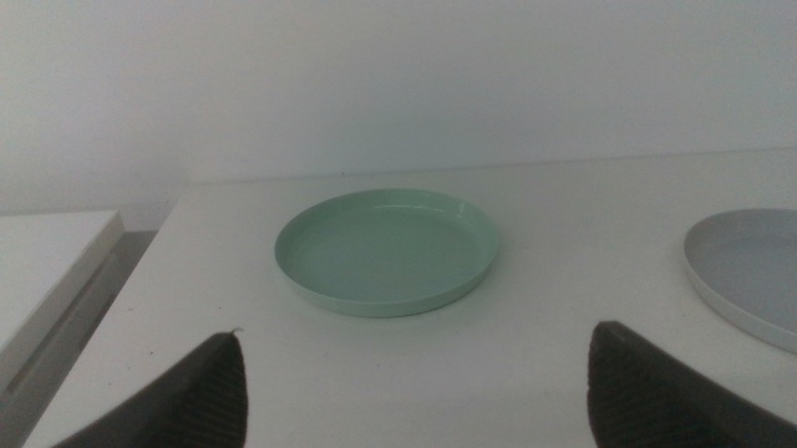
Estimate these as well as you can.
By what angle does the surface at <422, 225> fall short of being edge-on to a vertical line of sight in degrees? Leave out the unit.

88

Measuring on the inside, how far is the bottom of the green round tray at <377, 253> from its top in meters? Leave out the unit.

0.016

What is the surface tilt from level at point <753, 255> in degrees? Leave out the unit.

1

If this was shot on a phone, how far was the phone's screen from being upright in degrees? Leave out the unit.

29

